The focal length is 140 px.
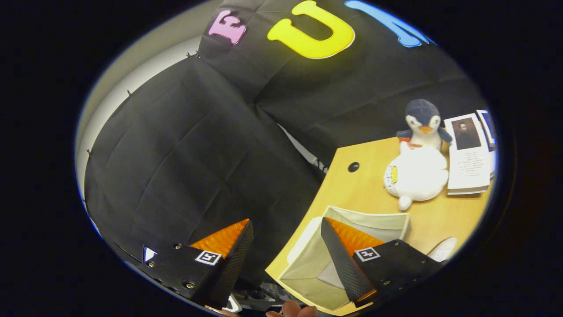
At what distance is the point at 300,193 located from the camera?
1.004 m

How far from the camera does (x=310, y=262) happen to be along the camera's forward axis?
0.818ft

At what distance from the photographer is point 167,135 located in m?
0.707

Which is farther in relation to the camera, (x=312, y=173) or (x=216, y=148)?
(x=312, y=173)

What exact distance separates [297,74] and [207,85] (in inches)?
28.41

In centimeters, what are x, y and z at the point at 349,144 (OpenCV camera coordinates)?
(35.6, -12.8, 74.4)

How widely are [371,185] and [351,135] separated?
1.164 ft

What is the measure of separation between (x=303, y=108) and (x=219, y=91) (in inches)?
24.89

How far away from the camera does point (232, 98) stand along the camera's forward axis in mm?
874

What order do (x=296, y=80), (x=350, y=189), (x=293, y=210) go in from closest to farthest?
1. (x=350, y=189)
2. (x=296, y=80)
3. (x=293, y=210)

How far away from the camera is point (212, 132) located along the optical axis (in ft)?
2.762

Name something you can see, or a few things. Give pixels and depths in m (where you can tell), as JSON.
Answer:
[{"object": "plush penguin", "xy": [418, 169]}, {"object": "beige fabric storage box", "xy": [374, 222]}, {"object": "wooden desk", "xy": [365, 187], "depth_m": 0.461}, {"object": "white shoe", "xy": [444, 248]}]

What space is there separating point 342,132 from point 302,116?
0.826 ft

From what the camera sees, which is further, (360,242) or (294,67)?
(294,67)

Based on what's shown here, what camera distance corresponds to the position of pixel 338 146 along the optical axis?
2.698 ft

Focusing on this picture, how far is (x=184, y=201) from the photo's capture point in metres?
0.701

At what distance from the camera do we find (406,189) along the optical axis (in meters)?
0.255

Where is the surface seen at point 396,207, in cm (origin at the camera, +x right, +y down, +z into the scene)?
(32.1, 14.4, 30.9)
